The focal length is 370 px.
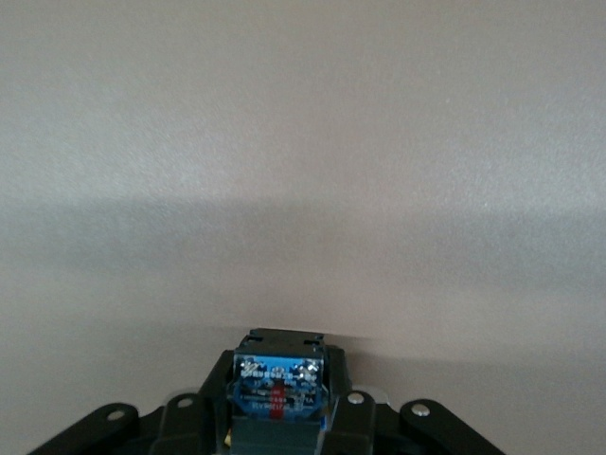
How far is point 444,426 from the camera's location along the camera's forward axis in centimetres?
10.0

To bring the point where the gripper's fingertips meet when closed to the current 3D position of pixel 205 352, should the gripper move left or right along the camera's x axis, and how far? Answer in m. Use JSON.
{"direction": "left", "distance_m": 0.034}

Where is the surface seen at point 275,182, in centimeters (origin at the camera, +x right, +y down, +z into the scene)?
(-1.3, -2.1, 15.5)

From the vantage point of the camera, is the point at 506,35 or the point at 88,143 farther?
the point at 88,143

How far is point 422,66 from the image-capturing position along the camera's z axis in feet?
0.476

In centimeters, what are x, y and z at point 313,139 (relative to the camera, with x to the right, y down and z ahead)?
(0.3, -3.8, 15.2)

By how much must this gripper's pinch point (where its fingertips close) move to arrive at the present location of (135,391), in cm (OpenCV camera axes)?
(-6.9, 1.2, 0.5)

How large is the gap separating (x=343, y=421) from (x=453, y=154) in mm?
106

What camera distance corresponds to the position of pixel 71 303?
17.0 centimetres

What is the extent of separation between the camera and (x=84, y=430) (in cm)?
10.1

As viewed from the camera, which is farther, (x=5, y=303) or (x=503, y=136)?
(x=5, y=303)

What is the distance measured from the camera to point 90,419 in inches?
4.17

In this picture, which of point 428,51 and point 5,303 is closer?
point 428,51

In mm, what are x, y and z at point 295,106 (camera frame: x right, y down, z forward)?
(-4, -52, 152)

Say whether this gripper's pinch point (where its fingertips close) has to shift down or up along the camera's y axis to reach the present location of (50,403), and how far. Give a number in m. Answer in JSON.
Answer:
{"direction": "down", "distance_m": 0.020}

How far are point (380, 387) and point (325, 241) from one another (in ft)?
0.218

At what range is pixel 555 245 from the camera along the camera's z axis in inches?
5.64

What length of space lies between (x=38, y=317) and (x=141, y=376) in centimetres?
5.8

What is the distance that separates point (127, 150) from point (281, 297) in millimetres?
94

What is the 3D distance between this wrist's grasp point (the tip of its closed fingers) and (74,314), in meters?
0.101

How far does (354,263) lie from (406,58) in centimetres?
8.5

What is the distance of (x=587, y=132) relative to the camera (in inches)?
5.48

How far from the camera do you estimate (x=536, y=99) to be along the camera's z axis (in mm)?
141

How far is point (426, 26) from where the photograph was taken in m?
0.144

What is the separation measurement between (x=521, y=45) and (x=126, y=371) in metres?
0.217
